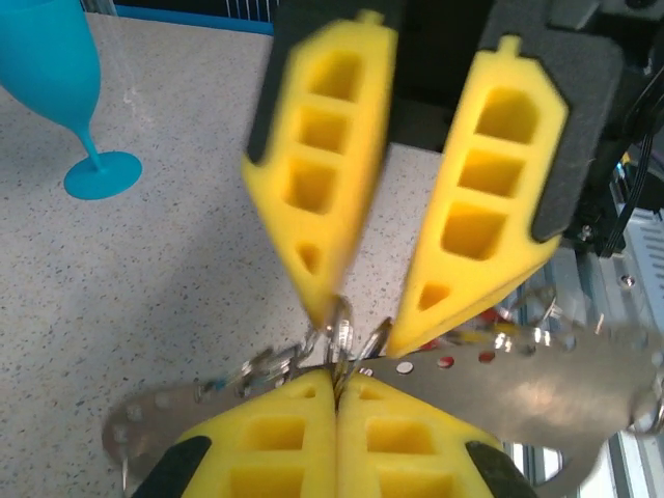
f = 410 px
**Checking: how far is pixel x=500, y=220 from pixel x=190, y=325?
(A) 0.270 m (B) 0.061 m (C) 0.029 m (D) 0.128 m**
A

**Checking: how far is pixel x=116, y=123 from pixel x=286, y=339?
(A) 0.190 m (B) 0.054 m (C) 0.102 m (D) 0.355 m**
D

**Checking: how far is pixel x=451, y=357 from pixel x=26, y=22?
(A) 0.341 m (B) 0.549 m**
A

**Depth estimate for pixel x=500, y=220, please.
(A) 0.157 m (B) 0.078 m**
B

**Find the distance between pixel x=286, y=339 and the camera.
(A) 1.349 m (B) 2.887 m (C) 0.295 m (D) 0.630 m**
C

